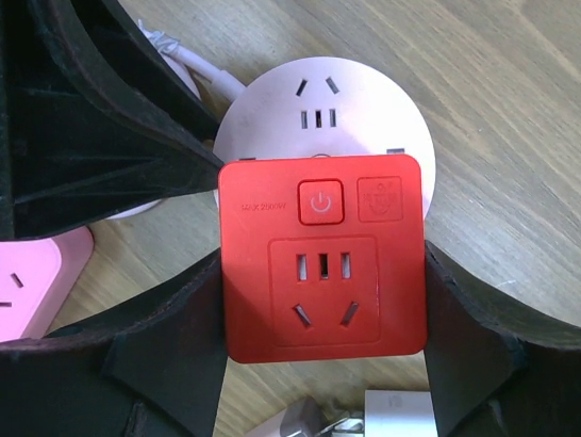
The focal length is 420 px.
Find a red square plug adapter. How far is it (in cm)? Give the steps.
Location: (325, 263)
Opposite edges: (319, 158), (327, 359)
Apparent span = sqrt((327 - 319)**2 + (359 - 158)**2) = 201 px
Real span ~ 5.7 cm
Depth = focal length * real span / apparent span = 420 * 5.7 / 201 = 11.9 cm
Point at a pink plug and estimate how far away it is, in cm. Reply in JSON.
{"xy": [40, 271], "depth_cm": 19.3}
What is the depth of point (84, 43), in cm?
9.3
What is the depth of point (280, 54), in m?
0.213
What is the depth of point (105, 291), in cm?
22.3
